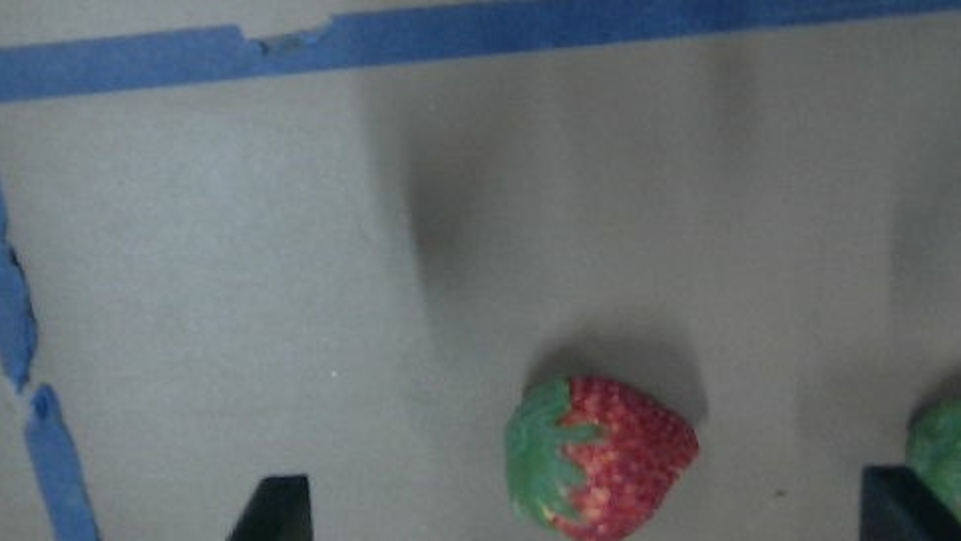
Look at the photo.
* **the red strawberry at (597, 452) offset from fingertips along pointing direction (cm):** 0.8
